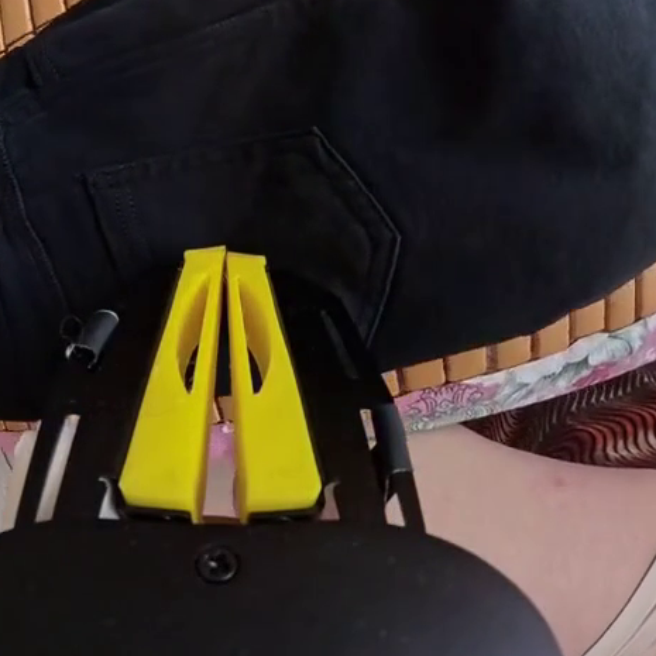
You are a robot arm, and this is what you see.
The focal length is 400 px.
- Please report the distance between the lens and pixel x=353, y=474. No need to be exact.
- Pixel x=353, y=474 sits about 7 centimeters away.
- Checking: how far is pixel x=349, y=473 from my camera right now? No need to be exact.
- 7 centimeters or so.
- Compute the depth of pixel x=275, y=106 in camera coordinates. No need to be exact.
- About 15 centimeters from the camera.
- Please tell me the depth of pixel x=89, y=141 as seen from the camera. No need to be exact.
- It's roughly 15 centimeters from the lens.
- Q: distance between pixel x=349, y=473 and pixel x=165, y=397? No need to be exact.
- Just about 4 centimeters.
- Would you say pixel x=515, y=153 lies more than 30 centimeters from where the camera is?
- No
